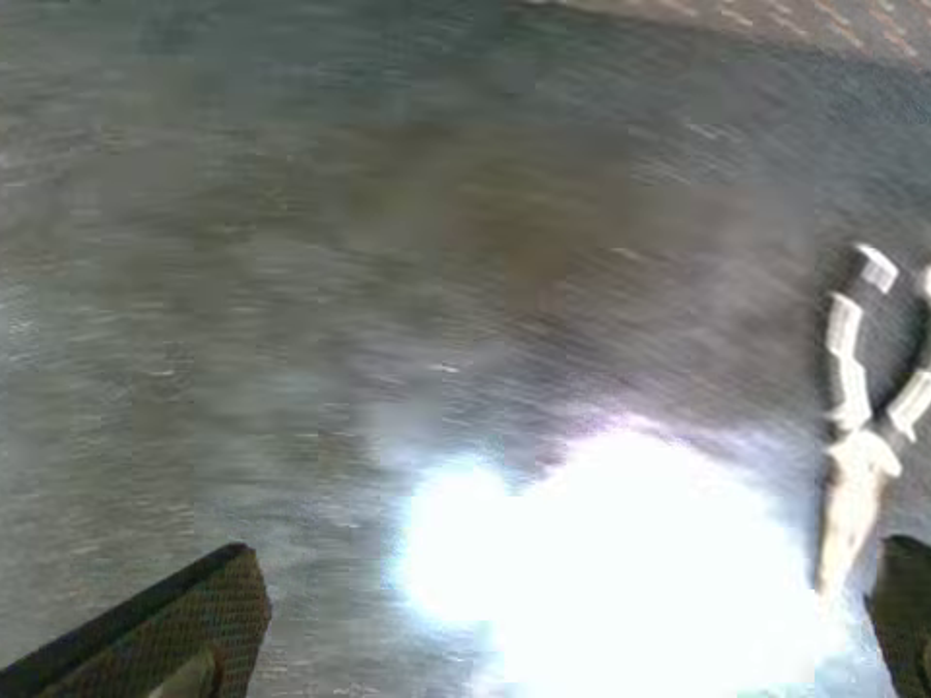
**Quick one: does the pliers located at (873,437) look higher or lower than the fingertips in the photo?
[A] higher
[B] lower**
A

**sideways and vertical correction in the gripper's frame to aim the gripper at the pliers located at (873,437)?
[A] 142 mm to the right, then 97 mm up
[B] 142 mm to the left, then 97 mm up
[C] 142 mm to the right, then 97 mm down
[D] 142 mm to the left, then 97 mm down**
C

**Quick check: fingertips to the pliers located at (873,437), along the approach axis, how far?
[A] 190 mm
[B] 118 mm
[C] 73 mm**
A

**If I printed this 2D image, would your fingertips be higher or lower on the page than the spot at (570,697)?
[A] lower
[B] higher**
B

